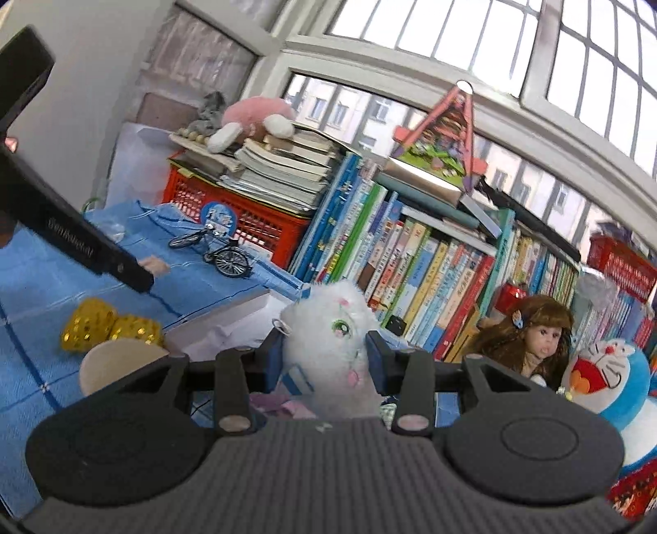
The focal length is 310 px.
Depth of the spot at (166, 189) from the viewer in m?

0.665

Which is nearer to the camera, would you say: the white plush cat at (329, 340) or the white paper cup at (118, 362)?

white plush cat

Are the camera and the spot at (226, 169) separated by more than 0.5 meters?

Yes

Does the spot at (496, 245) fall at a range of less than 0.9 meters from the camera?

Yes

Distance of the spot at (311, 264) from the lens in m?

0.603

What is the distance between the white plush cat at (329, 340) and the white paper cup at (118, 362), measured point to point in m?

0.155

